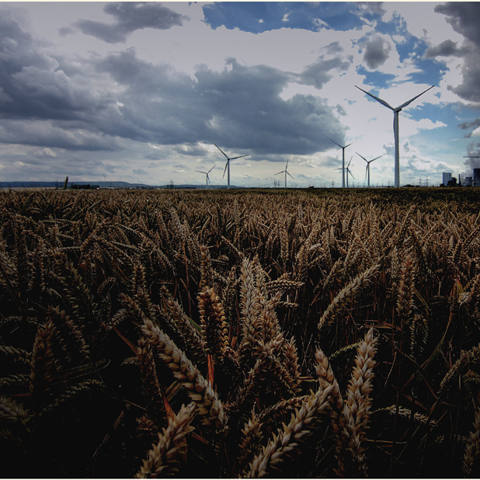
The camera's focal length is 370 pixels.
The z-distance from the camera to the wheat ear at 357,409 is 22.5 centimeters.
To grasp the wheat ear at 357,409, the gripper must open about 1.5 centimeters.
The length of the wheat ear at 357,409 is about 9.0 centimeters.
